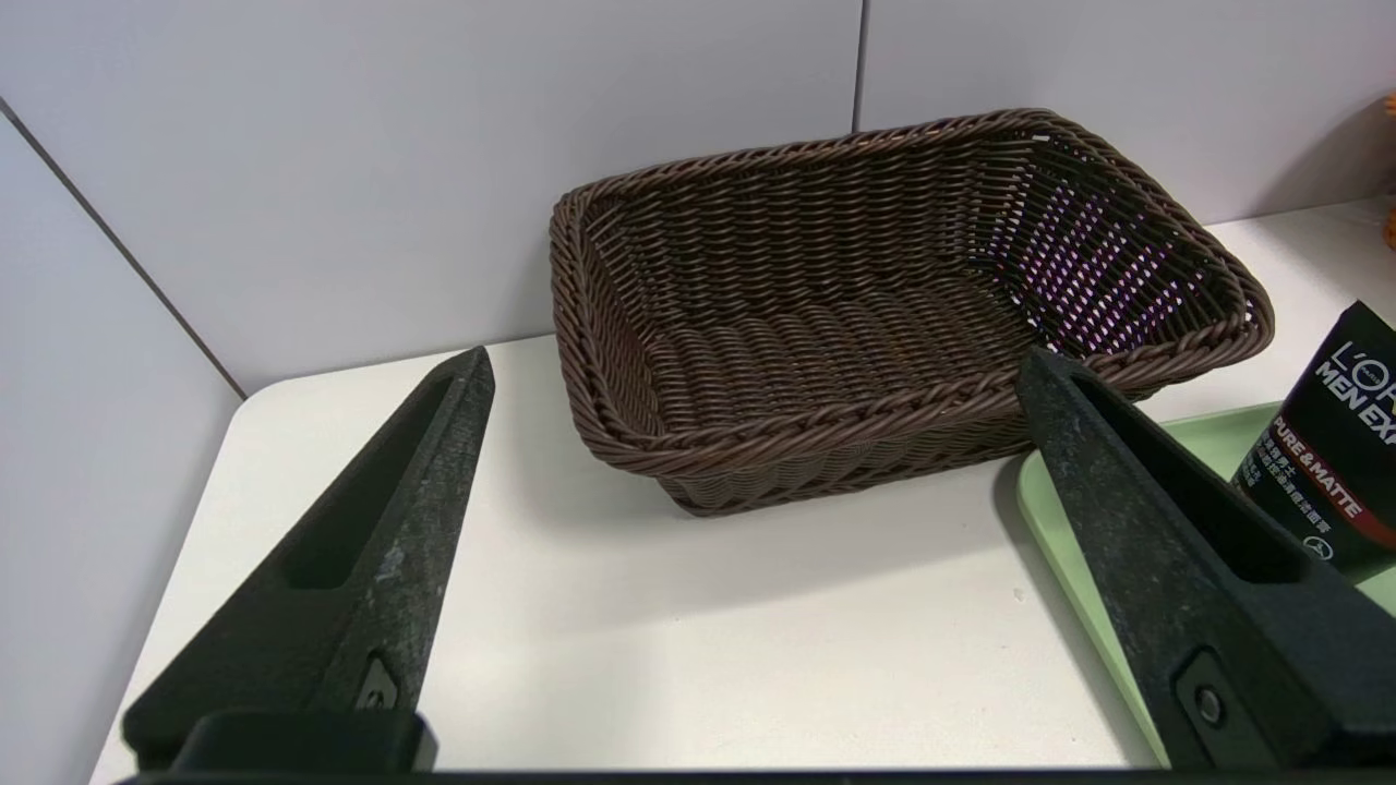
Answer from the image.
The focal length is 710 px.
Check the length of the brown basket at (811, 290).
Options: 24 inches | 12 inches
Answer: 12 inches
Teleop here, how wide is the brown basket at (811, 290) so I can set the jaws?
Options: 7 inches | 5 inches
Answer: 7 inches
